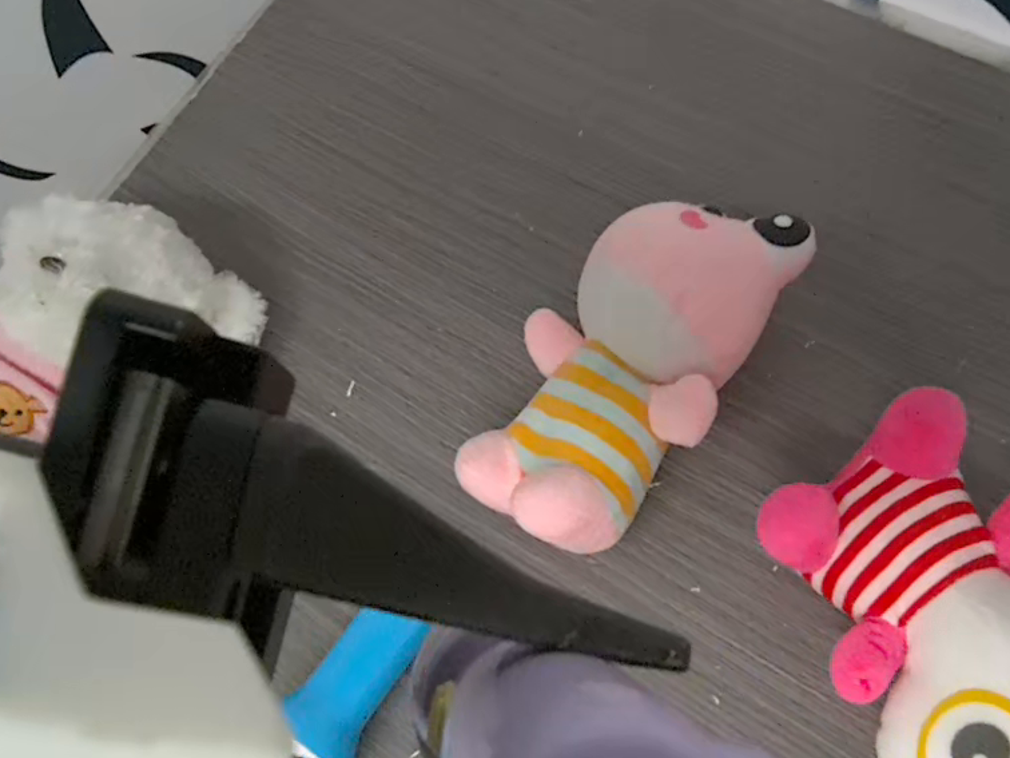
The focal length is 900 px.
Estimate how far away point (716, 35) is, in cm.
60.0
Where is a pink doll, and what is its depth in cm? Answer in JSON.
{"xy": [688, 272], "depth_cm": 43.0}
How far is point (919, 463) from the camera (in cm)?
40.5
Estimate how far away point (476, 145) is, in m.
0.596
